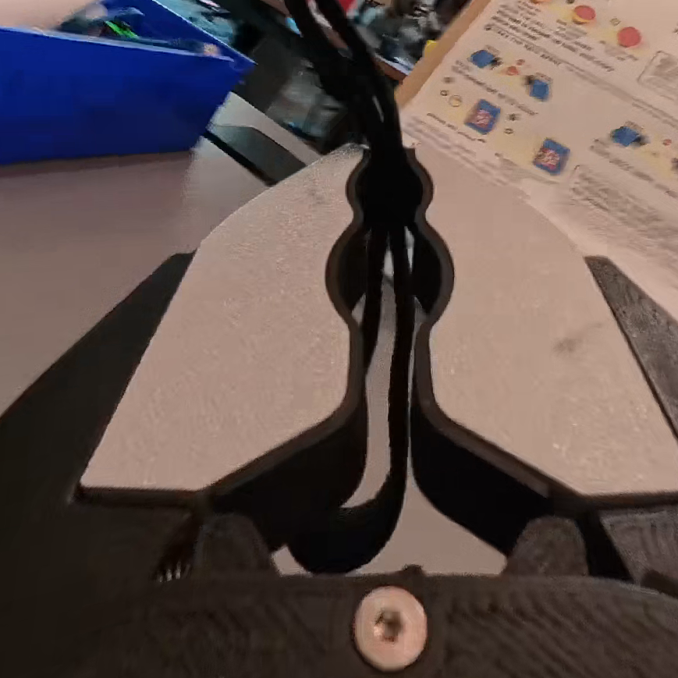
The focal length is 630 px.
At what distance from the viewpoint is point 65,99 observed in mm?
417

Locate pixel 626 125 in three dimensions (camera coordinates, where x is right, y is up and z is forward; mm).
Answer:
(225, 167, 445)

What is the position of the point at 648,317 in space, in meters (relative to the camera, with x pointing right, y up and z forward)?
(0.042, 0.004, 0.083)

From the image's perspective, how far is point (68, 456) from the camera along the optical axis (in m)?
0.074

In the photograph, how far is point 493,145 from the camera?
1.531 ft

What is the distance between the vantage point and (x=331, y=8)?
0.342 feet

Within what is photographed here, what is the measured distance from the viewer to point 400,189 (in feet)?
0.392

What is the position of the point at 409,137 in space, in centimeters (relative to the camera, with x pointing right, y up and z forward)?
(5.8, 16.6, 47.8)

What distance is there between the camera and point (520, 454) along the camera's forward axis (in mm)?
71

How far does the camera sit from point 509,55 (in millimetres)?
474

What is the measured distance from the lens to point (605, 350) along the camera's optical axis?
0.080m

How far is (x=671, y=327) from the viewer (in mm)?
82
